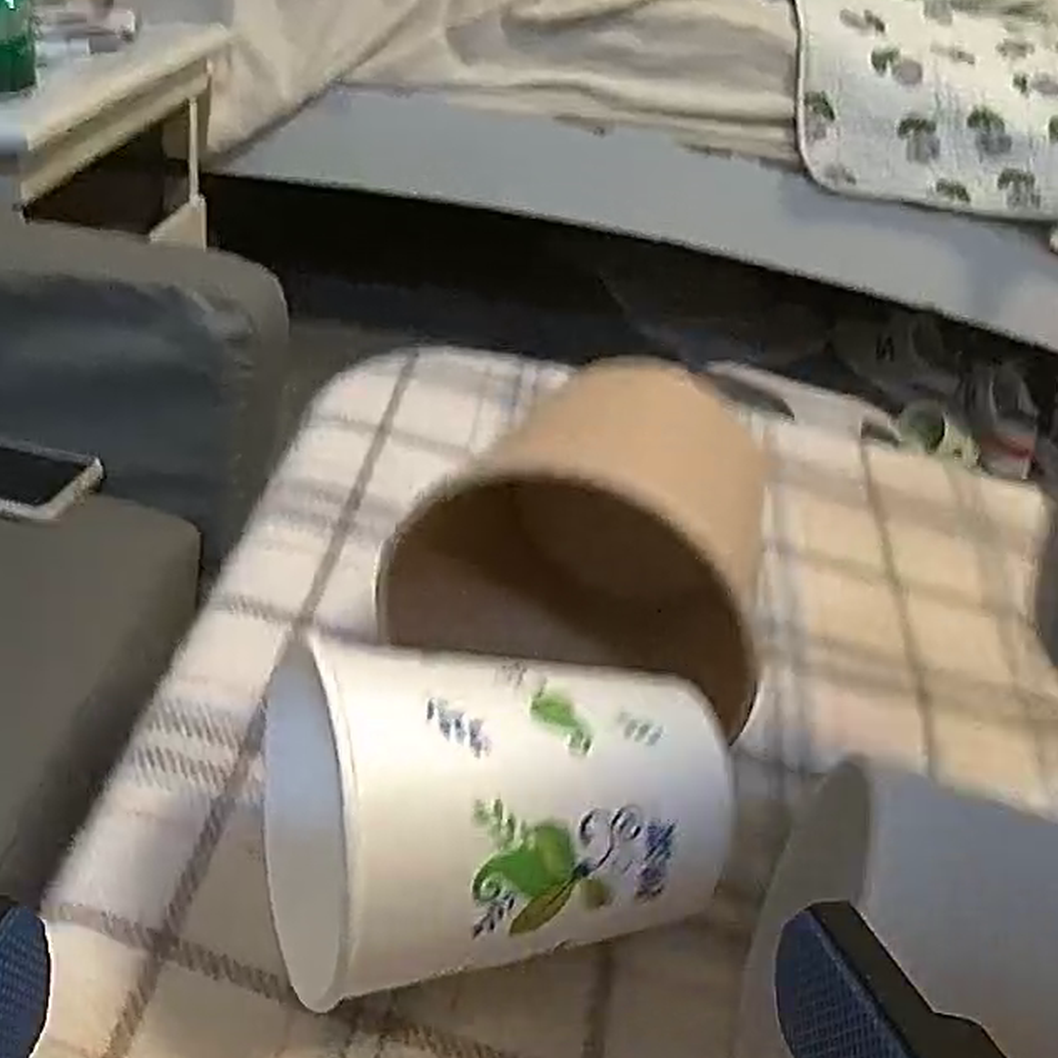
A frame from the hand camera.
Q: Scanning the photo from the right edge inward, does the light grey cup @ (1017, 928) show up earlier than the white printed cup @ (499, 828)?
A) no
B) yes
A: B) yes
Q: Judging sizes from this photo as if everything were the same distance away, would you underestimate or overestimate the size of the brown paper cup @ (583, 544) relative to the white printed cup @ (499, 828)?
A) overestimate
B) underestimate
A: B) underestimate
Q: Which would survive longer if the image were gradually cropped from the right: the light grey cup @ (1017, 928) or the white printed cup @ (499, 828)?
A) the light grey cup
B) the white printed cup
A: B) the white printed cup
